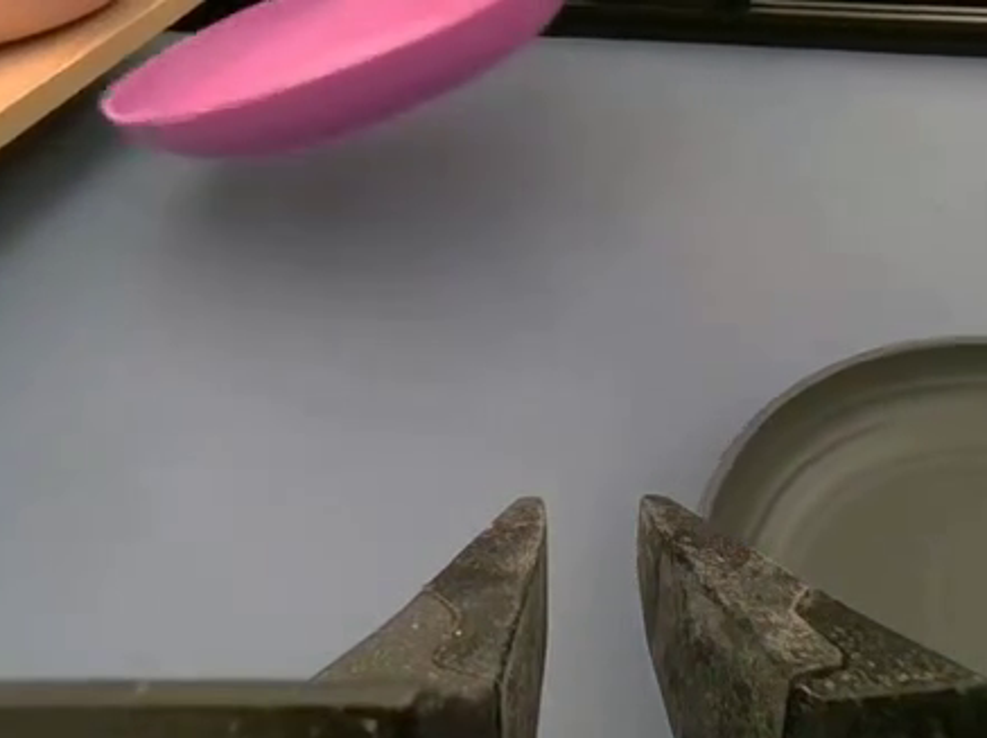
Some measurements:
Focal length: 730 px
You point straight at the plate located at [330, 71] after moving 7.4 cm to the left and 7.9 cm up.
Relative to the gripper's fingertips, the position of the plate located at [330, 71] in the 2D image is higher.
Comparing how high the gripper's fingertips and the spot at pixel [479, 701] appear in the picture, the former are higher.
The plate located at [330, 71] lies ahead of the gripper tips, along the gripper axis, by 16.0 cm.
